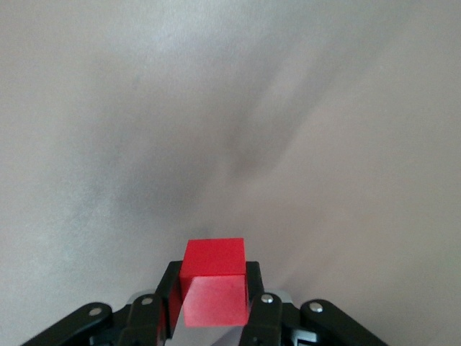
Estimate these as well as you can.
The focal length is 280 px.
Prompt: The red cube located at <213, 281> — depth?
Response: 0.142m

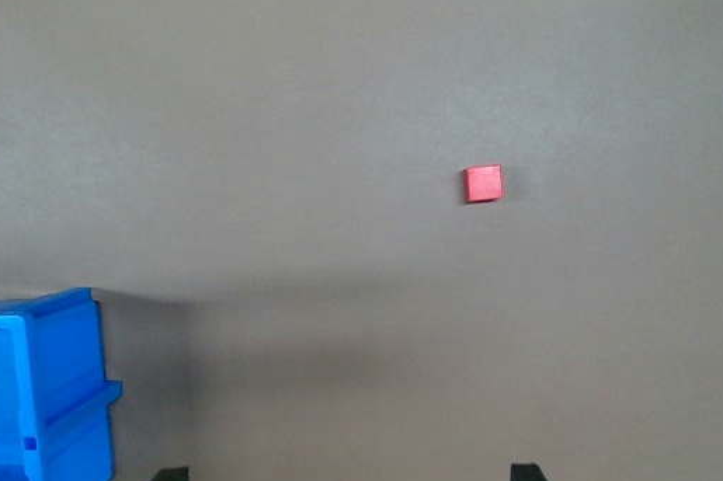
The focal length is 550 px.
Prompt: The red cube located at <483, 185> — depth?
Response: 0.564m

